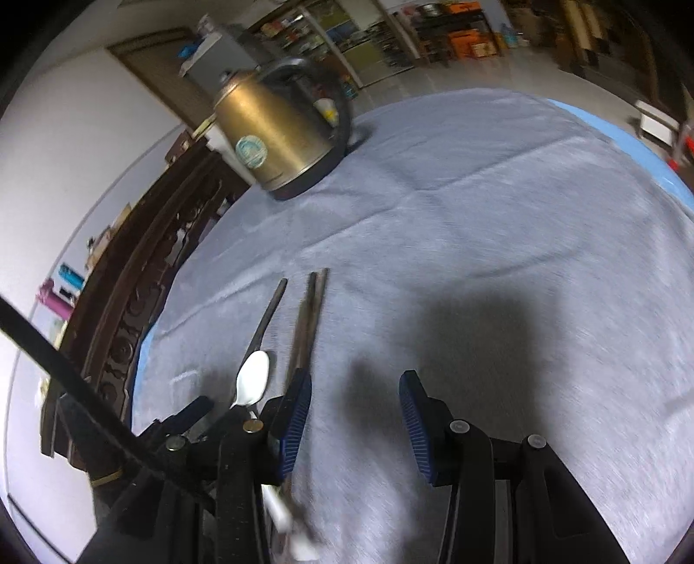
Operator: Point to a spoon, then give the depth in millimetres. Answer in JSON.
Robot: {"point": [254, 378], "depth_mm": 217}
